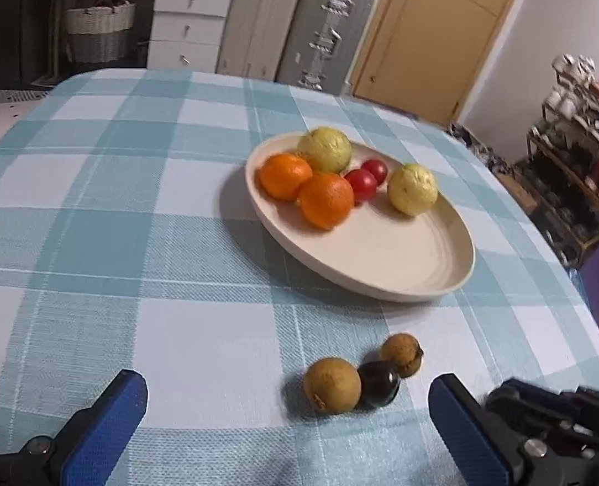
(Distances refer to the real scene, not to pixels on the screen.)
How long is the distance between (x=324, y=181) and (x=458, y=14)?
101.02 inches

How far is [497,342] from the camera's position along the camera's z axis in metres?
0.235

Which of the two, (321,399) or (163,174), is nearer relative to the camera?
(321,399)

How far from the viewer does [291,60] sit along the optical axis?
158.4cm

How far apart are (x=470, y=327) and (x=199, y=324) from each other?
0.201 m

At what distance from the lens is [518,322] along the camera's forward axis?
10.32 inches

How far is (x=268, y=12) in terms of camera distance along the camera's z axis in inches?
54.50

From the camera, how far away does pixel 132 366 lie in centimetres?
14.8

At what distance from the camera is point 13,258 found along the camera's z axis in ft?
0.535

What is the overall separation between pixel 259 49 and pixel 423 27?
126.7cm

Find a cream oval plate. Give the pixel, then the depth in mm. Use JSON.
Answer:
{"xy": [408, 261], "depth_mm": 265}

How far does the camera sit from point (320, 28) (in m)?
1.464

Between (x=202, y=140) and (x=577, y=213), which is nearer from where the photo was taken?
(x=202, y=140)

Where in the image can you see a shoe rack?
(590, 167)

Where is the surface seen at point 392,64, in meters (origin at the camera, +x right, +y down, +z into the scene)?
(0.665, -1.292, 2.132)

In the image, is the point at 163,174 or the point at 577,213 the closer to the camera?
the point at 163,174

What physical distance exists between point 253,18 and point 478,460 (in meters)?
1.788

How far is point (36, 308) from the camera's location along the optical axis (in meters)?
0.148

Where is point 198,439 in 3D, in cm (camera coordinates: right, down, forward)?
(-4.6, 9.0, 13.2)
